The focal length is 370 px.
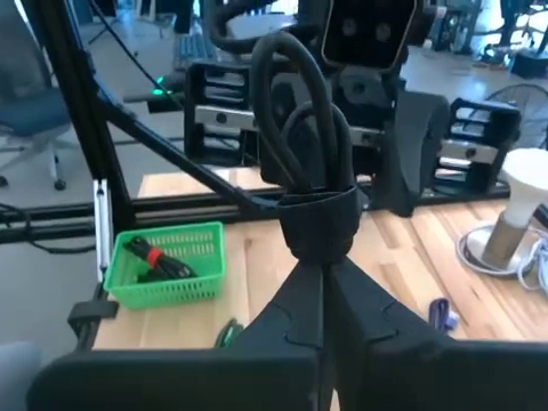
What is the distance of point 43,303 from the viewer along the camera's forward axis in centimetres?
159.8

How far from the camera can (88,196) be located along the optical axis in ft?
7.158

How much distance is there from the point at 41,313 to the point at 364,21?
1785mm

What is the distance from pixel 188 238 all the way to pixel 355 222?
0.494 meters

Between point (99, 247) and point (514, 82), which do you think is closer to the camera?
point (99, 247)

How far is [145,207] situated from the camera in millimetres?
668

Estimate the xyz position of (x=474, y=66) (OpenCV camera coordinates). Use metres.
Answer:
(2.320, -1.607, 4.182)

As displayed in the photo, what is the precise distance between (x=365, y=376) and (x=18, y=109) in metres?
2.738

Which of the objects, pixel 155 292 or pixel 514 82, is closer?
pixel 155 292

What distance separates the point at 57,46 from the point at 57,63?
0.069 feet

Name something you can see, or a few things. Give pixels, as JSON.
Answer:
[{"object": "black coiled cable", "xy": [300, 114]}]

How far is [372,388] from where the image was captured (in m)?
0.060

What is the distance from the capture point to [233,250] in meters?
0.601

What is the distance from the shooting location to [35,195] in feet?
7.318

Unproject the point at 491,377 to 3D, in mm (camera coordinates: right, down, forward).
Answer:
(21, 17, 35)

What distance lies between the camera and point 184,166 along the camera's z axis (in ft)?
1.906

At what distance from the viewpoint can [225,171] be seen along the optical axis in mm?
792

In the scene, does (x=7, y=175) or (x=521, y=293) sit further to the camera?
(x=7, y=175)
